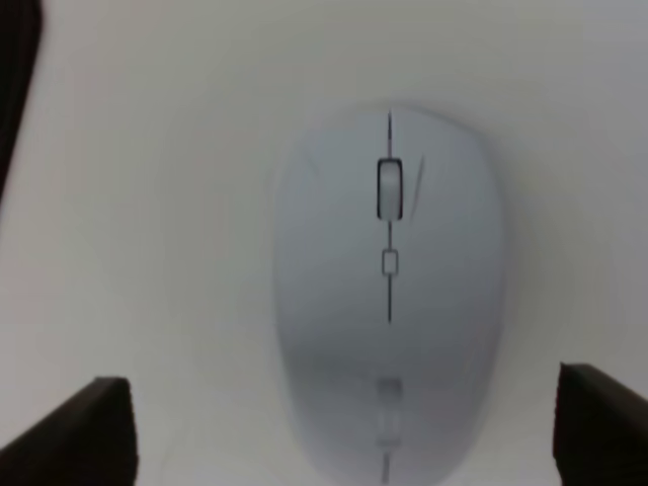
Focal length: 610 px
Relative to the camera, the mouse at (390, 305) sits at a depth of 0.17 meters.
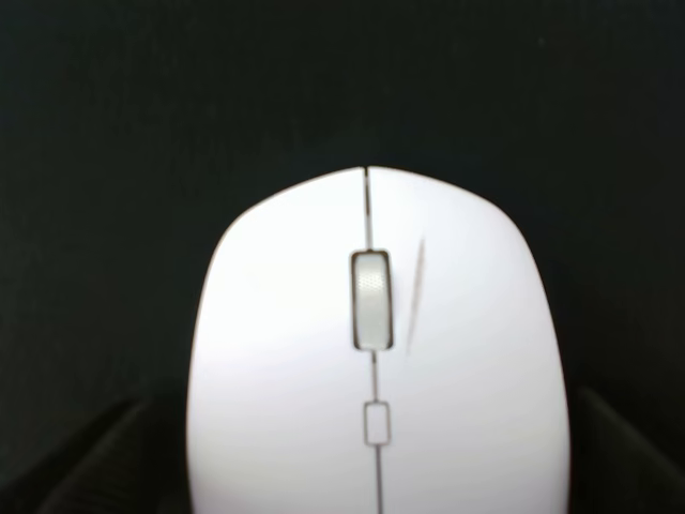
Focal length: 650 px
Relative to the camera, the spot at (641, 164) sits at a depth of 0.12 meters.
